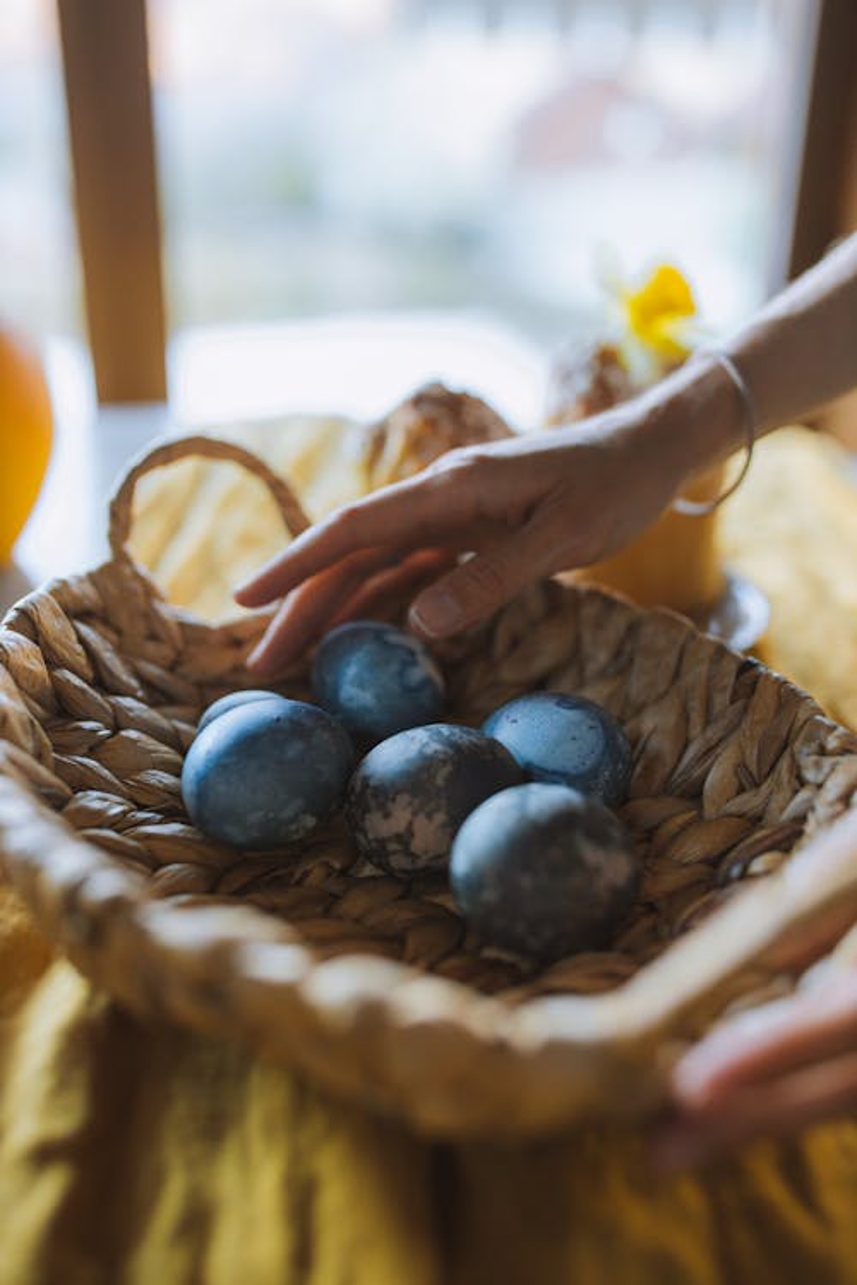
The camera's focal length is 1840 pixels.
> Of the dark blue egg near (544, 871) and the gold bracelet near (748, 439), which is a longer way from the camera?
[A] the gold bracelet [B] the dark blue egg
[A]
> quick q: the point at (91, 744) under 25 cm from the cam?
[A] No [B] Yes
[A]
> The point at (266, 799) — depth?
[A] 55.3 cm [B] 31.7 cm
[A]
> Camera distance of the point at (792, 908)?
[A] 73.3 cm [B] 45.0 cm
[B]
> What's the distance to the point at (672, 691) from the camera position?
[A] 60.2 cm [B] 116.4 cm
[A]
